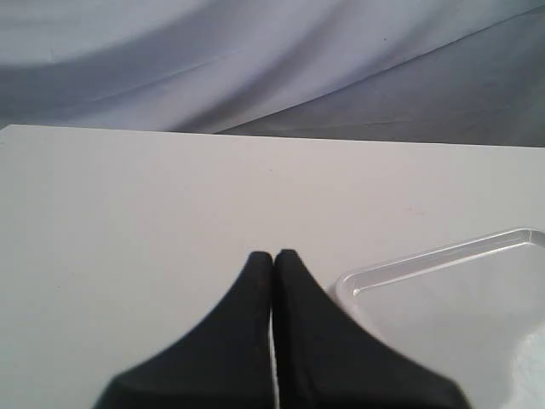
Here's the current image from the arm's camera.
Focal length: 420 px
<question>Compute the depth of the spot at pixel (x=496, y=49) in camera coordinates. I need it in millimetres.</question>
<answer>approx. 1152 millimetres</answer>
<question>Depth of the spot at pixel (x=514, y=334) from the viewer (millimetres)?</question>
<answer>approx. 348 millimetres</answer>
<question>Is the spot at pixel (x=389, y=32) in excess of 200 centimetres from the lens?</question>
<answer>no</answer>
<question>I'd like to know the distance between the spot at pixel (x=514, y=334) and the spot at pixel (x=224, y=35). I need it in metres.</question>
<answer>approx. 0.97 metres</answer>
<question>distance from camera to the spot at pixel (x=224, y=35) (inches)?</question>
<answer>approx. 43 inches</answer>
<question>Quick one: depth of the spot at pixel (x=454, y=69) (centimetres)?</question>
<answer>approx. 118 centimetres</answer>
